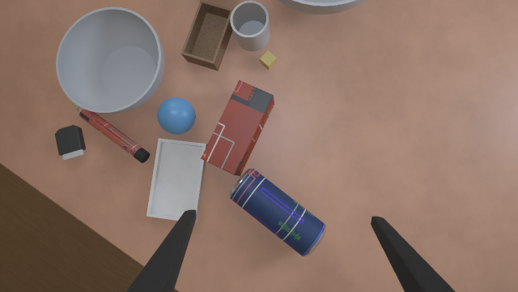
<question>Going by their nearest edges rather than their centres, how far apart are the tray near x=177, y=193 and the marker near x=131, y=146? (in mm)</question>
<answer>12 mm</answer>
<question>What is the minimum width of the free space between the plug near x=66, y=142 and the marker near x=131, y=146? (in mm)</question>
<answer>15 mm</answer>
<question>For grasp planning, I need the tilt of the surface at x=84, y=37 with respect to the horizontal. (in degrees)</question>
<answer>70°</answer>
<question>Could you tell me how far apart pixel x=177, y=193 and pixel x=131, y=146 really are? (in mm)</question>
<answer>99 mm</answer>
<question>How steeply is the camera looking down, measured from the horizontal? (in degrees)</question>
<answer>82°</answer>
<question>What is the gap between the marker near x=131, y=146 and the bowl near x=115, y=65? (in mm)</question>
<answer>21 mm</answer>
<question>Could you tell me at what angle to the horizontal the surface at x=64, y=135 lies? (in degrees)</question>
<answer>0°</answer>
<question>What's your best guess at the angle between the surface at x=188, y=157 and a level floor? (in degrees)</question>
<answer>0°</answer>
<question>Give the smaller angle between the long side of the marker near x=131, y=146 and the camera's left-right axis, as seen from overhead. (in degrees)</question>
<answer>35°</answer>
